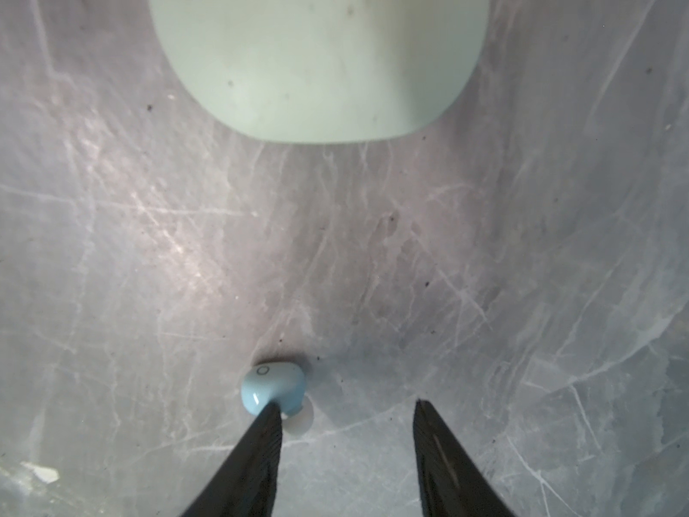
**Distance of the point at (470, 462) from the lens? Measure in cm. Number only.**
7

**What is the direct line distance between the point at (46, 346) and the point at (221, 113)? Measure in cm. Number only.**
10

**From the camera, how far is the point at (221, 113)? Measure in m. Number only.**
0.05

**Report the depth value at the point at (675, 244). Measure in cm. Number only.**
11

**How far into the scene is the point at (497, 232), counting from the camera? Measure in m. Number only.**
0.10

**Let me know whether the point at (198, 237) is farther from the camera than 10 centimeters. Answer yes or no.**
No

